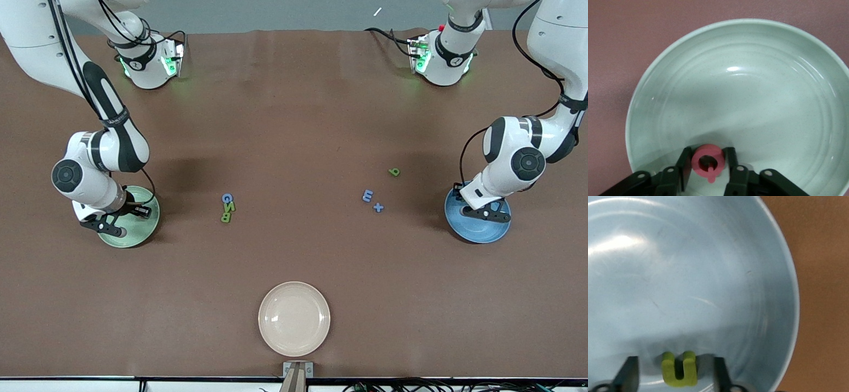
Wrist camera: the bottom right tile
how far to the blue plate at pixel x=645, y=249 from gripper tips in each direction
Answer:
Left by 1.6cm, up by 8.7cm and back by 1.6cm
